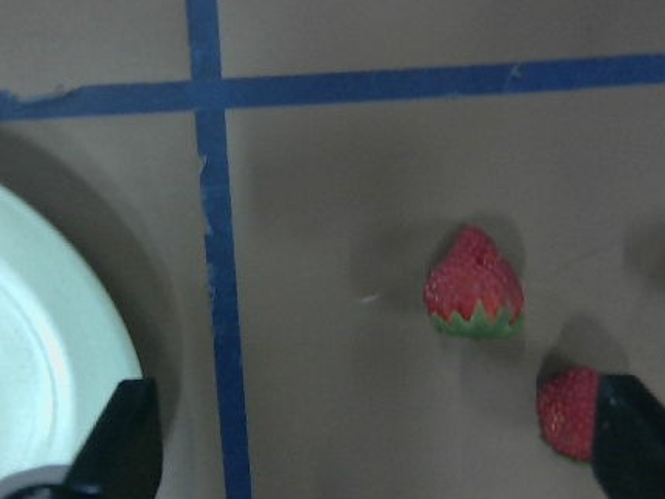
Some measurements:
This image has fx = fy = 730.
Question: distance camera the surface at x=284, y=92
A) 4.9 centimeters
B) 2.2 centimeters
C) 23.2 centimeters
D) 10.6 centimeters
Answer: C) 23.2 centimeters

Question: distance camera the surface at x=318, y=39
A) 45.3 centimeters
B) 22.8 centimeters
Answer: B) 22.8 centimeters

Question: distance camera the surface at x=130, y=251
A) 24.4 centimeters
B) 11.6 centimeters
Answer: A) 24.4 centimeters

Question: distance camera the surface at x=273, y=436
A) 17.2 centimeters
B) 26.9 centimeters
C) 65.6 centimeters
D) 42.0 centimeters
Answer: B) 26.9 centimeters

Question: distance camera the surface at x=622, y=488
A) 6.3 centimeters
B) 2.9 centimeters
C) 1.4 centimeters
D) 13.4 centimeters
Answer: D) 13.4 centimeters

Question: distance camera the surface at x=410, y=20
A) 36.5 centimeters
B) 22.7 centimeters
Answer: B) 22.7 centimeters

